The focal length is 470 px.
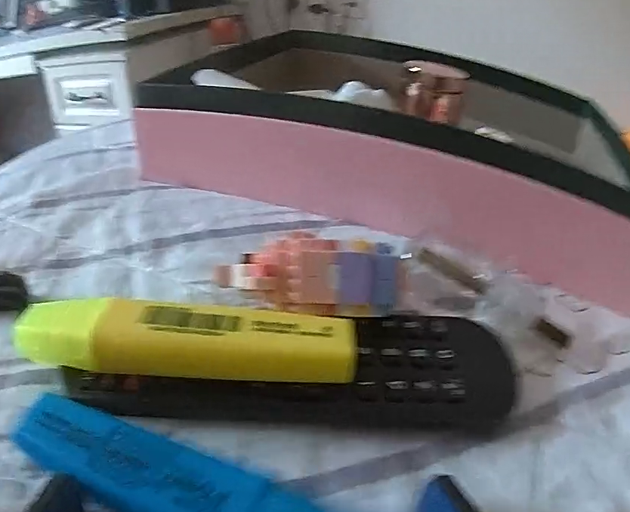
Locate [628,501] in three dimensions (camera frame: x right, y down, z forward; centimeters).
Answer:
(10.4, 6.9, 10.8)

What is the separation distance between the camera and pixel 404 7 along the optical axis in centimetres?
113.5

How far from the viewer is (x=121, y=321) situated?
122mm

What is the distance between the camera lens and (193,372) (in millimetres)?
119

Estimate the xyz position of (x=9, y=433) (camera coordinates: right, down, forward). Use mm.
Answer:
(-92, 50, 110)

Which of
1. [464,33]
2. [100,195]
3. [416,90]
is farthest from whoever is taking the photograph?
[464,33]

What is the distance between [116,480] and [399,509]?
73mm

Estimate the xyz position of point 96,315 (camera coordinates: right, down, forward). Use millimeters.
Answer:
(-62, 15, 122)

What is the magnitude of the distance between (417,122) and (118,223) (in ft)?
0.473

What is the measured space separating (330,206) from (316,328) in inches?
4.25

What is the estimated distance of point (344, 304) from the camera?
137mm

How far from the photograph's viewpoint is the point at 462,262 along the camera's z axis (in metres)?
0.205

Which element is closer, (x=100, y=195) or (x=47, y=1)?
(x=100, y=195)

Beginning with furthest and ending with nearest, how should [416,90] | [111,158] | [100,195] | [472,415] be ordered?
[416,90], [111,158], [100,195], [472,415]

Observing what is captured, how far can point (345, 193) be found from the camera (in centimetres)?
22.0

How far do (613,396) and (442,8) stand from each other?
1.224m

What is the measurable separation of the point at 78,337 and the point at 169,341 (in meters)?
0.027

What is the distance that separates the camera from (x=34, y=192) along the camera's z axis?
0.771ft

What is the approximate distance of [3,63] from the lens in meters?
0.997

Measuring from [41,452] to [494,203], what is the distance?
19.4 cm

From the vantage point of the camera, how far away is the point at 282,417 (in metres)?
0.126

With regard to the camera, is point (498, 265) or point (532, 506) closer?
point (532, 506)
